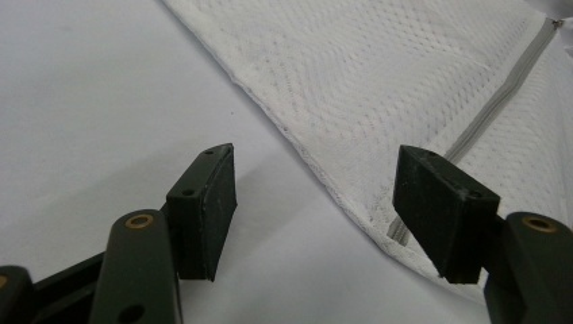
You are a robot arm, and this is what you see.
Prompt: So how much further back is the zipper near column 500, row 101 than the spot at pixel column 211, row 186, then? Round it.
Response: Approximately 13 cm.

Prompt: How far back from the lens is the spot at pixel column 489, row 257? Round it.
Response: 7 cm or so.

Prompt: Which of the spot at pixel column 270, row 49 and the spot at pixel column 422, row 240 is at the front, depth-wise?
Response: The spot at pixel column 422, row 240 is closest.

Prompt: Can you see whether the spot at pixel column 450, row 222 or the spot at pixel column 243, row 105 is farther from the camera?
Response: That would be the spot at pixel column 243, row 105.

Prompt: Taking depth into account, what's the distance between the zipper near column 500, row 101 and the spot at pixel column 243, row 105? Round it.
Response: Estimated: 18 cm.

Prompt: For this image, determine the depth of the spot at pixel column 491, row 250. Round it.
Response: Maybe 7 cm.

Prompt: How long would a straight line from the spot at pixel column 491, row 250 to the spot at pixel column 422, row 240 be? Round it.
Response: About 2 cm apart.

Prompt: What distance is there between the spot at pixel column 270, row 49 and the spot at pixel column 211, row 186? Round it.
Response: Straight line: 11 cm.

